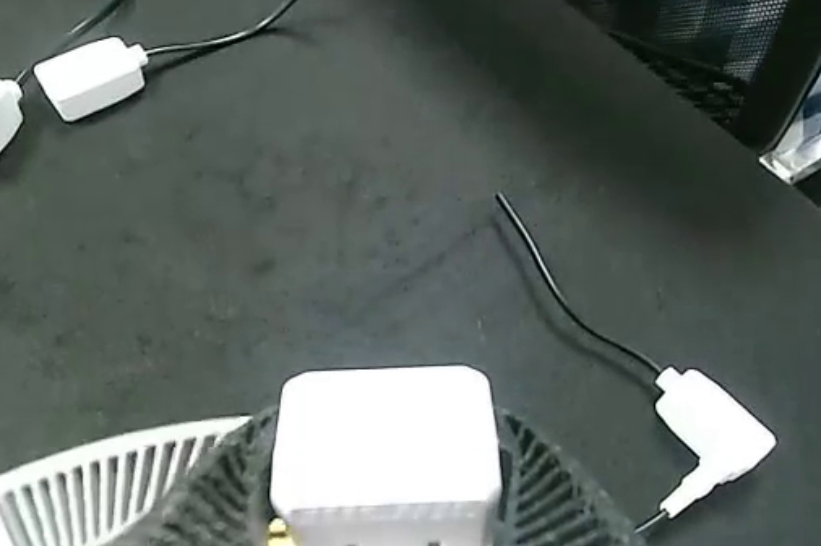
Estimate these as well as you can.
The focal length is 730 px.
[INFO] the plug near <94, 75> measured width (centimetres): 3.7
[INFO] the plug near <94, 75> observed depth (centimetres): 40.6
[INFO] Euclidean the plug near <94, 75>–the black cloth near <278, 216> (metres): 0.129
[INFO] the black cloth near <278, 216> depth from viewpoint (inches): 15.6
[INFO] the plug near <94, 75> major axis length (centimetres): 5.7
